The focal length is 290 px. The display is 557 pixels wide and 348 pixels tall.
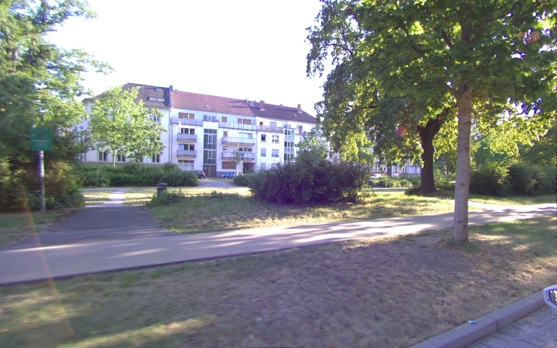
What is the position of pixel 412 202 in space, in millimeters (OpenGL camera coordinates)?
(5427, -1030, -11752)

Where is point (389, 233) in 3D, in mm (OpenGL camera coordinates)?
(2394, -1200, -6259)

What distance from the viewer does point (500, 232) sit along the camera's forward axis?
6672mm

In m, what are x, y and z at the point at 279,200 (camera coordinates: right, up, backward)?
(-0.05, -0.82, -10.13)

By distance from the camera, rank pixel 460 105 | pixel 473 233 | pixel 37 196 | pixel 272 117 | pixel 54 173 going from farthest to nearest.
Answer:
pixel 272 117, pixel 54 173, pixel 37 196, pixel 473 233, pixel 460 105

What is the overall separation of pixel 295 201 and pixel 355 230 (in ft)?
12.8

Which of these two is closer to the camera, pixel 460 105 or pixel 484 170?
pixel 460 105

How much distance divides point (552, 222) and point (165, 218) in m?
10.7

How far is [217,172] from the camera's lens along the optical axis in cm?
5319

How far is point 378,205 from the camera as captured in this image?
10633 mm

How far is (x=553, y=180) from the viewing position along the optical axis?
23.5m

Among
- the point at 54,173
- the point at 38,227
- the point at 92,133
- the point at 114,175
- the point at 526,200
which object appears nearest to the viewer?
the point at 38,227

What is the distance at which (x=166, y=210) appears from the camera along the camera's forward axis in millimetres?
7862

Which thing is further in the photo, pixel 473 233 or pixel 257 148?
pixel 257 148

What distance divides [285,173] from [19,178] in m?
7.15

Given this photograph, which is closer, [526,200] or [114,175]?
[526,200]

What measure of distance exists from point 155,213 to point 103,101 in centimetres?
3688

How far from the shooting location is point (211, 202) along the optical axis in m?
9.06

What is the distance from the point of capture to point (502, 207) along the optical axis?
11758mm

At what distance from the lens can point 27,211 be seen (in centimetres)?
707

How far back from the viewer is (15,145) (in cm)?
674

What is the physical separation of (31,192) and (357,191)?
34.0ft

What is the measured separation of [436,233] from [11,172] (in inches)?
384
